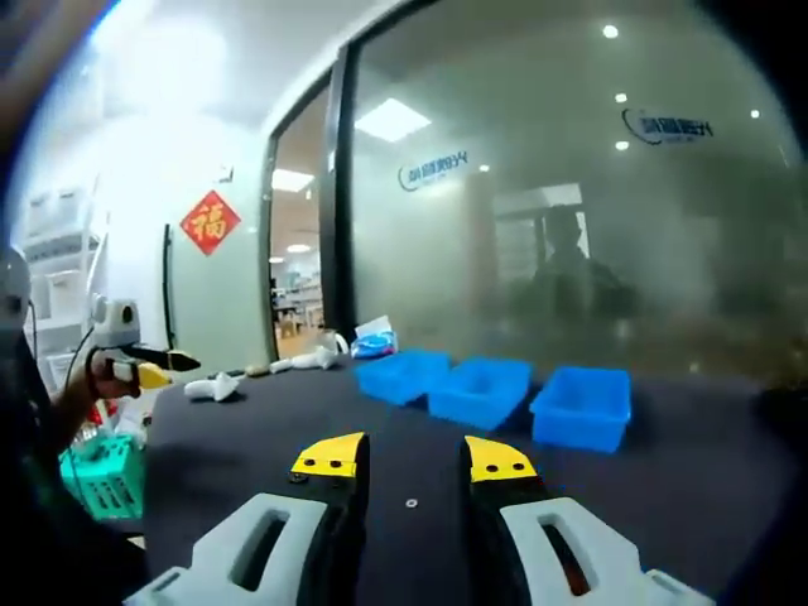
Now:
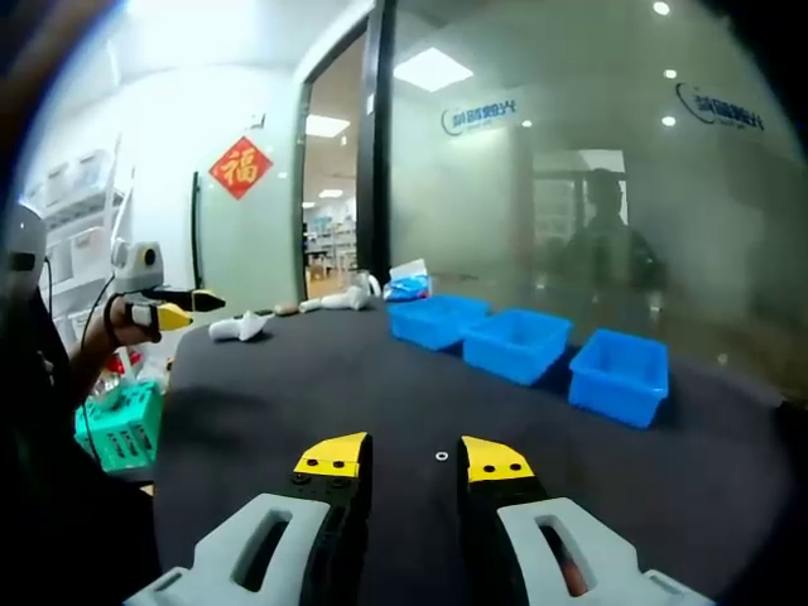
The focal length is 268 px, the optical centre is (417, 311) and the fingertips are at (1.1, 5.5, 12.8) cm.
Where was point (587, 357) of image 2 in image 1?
[548, 397]
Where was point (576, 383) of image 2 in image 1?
[538, 423]
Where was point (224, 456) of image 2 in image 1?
[206, 507]
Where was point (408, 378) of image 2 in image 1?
[375, 433]
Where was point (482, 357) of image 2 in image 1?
[447, 409]
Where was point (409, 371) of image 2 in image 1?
[378, 425]
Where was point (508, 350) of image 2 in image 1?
[471, 399]
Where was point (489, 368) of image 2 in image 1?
[454, 418]
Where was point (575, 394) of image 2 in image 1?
[537, 434]
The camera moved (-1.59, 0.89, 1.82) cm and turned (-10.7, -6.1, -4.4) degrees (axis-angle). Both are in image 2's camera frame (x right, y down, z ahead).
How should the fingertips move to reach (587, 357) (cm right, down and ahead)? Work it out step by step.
Same point in image 1: (548, 397)
Lens distortion: too large to triangulate
Depth by eye ~ 28.3 cm
Right of the camera ~ 21.4 cm
Down from the camera ~ 5.9 cm
From the fingertips = (right, down, depth) - fingertips = (21.4, 5.9, 28.3) - (1.1, 5.5, 12.8) = (20.3, 0.4, 15.5) cm
Between the fingers? no
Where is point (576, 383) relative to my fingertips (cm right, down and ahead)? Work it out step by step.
Same point in image 1: (538, 423)
Lens distortion: too large to triangulate
Depth by eye ~ 25.3 cm
Right of the camera ~ 17.7 cm
Down from the camera ~ 8.0 cm
From the fingertips = (right, down, depth) - fingertips = (17.7, 8.0, 25.3) - (1.1, 5.5, 12.8) = (16.6, 2.5, 12.5) cm
Between the fingers? no
